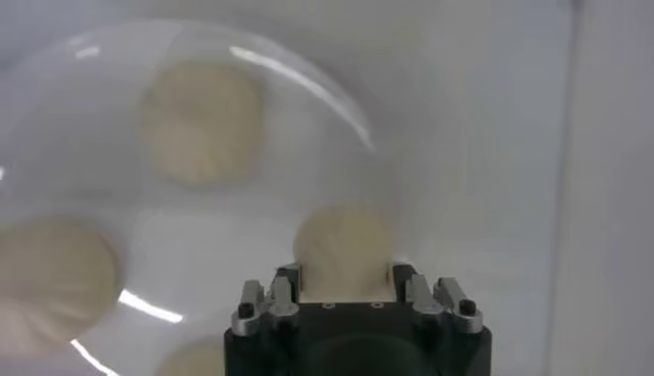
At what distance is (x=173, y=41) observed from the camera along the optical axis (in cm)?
22.2

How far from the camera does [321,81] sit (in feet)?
0.81

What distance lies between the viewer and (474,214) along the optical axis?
29.2 centimetres

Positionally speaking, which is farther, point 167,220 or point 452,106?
point 452,106

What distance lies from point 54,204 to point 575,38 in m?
0.44

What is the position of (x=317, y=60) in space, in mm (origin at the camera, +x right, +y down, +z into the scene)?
(-9, -99, 250)

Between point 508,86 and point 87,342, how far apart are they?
37.9 centimetres

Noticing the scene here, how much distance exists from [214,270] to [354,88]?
0.18m

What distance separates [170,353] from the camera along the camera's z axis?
9.19 inches

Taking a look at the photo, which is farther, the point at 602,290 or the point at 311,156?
the point at 602,290

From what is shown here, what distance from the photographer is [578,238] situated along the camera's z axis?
1.051ft

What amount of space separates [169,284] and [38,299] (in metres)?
0.07

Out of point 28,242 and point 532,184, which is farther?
point 532,184

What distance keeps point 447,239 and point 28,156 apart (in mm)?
324

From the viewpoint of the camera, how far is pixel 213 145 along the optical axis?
22.7cm

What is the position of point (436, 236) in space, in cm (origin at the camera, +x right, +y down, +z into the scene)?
(9.0, 3.6, 28.4)

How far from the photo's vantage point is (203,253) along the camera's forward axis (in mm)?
253

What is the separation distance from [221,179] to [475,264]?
0.23 m

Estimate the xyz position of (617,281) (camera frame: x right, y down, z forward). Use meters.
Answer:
(0.251, 0.076, 0.290)

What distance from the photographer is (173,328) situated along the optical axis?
243 mm

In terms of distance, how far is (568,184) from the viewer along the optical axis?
1.026 ft
